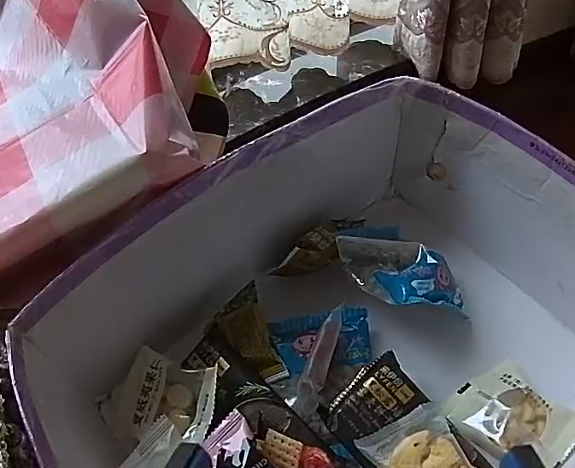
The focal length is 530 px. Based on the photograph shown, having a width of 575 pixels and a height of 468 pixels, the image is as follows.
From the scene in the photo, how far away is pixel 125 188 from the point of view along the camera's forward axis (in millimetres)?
273

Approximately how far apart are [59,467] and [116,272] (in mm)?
115

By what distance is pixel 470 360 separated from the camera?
326 mm

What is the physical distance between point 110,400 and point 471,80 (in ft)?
3.54

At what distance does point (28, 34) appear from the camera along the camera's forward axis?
0.36 m

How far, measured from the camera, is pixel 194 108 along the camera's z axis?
1.983ft

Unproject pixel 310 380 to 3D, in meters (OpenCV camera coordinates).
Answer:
(0.013, 0.085, 0.298)

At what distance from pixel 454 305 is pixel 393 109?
0.460 ft

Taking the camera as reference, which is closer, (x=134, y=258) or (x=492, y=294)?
(x=134, y=258)

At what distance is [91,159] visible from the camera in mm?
275

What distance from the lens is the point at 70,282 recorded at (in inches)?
10.44

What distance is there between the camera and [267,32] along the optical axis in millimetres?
1088

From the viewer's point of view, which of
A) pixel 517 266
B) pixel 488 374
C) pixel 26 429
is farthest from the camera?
pixel 517 266

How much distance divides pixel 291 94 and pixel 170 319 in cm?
87.7

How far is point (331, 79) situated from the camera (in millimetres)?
1167

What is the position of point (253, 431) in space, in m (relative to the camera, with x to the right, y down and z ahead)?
(-0.021, 0.110, 0.281)

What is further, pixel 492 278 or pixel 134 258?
pixel 492 278
